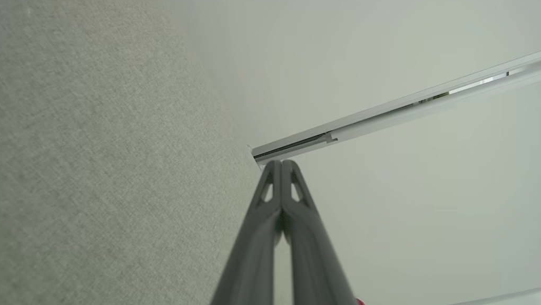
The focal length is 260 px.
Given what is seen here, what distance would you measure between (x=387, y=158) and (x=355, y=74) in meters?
0.26

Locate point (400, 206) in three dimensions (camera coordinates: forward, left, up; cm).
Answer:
(79.0, -42.4, -17.3)

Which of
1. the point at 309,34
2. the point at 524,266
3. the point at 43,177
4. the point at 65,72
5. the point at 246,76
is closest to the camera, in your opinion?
the point at 43,177

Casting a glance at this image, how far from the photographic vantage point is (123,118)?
213mm

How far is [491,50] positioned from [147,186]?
76.3 cm

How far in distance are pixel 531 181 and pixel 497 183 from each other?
10.0cm

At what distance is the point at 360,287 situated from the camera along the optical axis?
1096mm

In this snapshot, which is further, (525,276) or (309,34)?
(525,276)

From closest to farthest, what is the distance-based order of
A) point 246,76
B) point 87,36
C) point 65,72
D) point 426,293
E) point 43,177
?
point 43,177 → point 65,72 → point 87,36 → point 246,76 → point 426,293

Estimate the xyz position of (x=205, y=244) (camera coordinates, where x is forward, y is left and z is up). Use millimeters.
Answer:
(247, 63, -89)

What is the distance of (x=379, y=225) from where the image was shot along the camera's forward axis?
2.769 ft

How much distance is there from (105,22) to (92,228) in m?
0.18

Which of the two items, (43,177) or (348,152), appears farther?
(348,152)

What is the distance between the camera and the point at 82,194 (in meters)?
0.16

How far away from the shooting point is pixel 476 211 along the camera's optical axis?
75.2 cm

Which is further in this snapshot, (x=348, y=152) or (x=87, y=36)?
(x=348, y=152)

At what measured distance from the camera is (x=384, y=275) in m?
1.00

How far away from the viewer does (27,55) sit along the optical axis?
0.531 feet

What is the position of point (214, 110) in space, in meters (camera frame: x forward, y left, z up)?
(0.378, 0.080, 0.060)

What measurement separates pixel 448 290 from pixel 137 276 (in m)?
1.24

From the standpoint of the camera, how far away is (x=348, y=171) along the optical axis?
765mm

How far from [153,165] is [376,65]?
0.58m

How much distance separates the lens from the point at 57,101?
0.17 metres
